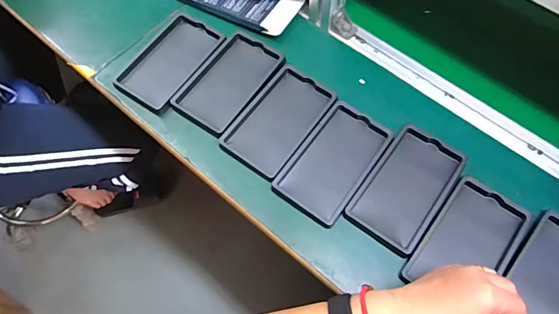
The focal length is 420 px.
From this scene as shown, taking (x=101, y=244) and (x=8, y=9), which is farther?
(x=101, y=244)

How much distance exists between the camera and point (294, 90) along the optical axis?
23.54 inches

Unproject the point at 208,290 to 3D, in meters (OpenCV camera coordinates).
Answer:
(-0.209, 0.392, 1.222)

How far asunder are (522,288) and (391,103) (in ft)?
0.93

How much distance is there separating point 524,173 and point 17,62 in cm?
110.2

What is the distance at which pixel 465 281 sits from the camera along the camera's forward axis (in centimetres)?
38.0

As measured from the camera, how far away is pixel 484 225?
0.52 metres

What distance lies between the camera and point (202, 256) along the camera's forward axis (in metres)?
1.24

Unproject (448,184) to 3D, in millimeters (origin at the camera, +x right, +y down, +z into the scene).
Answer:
(219, 35, 540)

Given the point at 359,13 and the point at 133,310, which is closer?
the point at 359,13

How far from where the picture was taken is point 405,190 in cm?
53.8

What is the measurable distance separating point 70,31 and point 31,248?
0.80 meters

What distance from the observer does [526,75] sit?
639mm

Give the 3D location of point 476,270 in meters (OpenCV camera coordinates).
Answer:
(0.184, 0.106, 0.390)

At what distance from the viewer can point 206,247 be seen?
1234mm

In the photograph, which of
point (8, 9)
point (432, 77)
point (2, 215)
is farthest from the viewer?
point (2, 215)

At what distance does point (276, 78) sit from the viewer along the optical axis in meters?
0.60

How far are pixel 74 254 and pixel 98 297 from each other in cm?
14.1

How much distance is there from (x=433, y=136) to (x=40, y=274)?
43.94 inches

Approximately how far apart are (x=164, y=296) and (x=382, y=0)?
3.287 ft

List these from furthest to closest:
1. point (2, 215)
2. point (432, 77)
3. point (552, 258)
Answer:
1. point (2, 215)
2. point (432, 77)
3. point (552, 258)

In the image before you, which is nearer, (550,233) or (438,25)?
(550,233)

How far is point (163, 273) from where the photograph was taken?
1.24m
